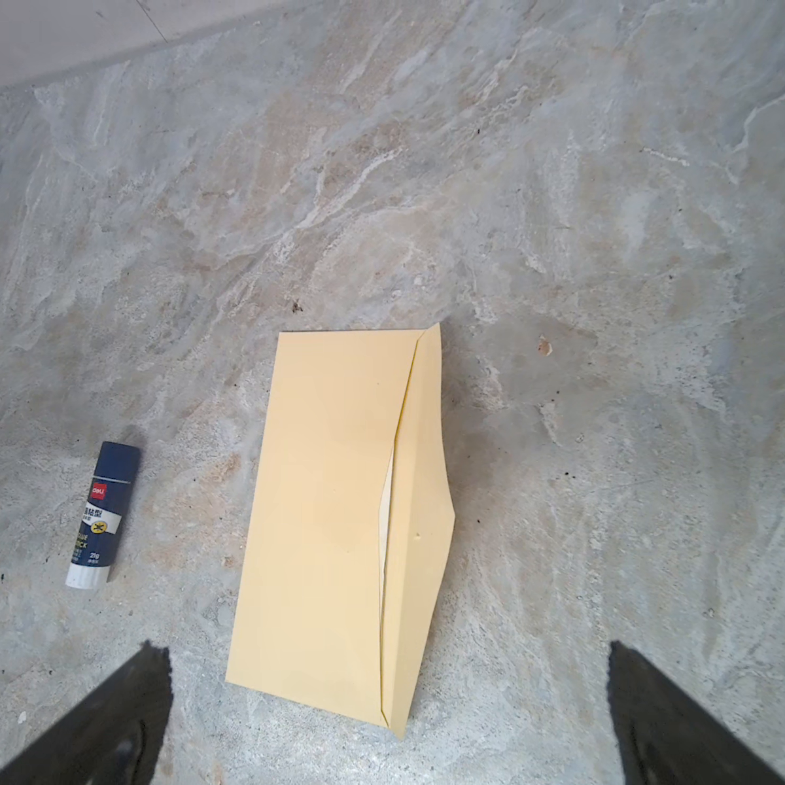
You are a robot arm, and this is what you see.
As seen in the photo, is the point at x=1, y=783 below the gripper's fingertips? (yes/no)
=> Yes.
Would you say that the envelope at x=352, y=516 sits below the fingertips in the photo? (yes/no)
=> No.
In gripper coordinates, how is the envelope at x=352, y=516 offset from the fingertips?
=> The gripper should go 1.7 centimeters left, 8.6 centimeters down and 16.1 centimeters forward.
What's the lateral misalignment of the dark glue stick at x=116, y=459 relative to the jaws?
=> Close to 19.3 centimeters left.
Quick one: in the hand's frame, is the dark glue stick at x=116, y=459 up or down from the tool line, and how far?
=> Shift 8.0 centimeters down.
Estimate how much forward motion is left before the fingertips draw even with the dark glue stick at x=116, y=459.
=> Around 21.9 centimeters to go.
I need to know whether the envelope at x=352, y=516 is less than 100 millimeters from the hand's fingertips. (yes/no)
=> no
